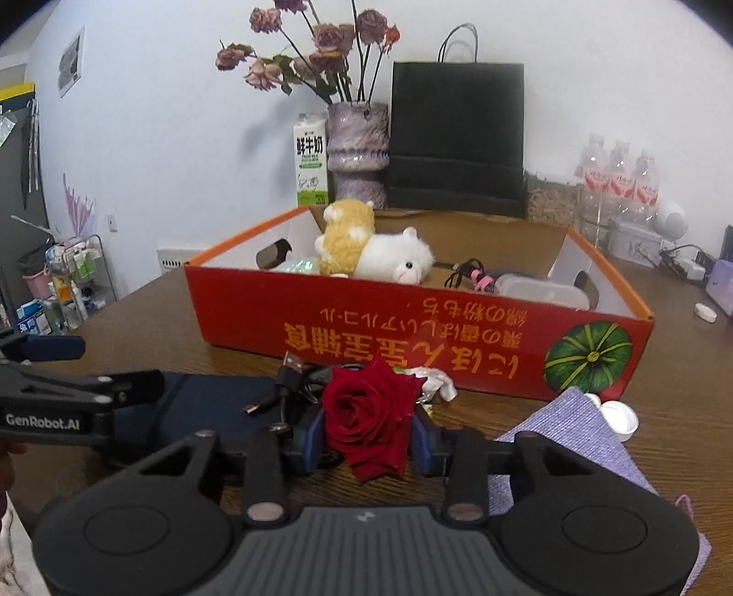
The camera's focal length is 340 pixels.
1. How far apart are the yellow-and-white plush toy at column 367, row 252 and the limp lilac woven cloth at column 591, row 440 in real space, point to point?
About 26.2cm
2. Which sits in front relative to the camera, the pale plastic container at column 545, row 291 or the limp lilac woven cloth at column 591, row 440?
The limp lilac woven cloth
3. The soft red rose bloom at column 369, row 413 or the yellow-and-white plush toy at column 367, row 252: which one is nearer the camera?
The soft red rose bloom
